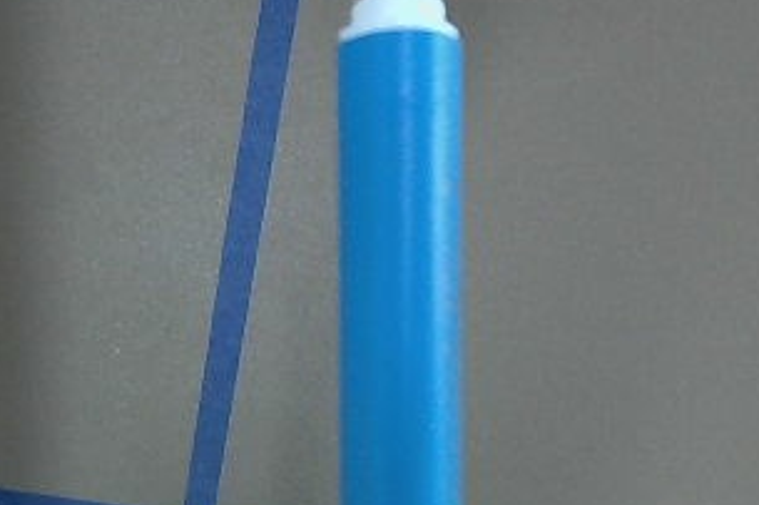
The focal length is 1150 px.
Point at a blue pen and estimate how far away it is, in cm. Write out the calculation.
Pixel: (401, 58)
Edges: (342, 442), (459, 442)
Apparent size = 459 − 342 = 117 px
Actual size ≈ 1.3 cm
Depth = focal length × actual size ÷ apparent size = 1150 × 1.3 ÷ 117 = 12.8 cm
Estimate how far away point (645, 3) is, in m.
0.304
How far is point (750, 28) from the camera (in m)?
0.305
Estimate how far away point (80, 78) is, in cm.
31.3
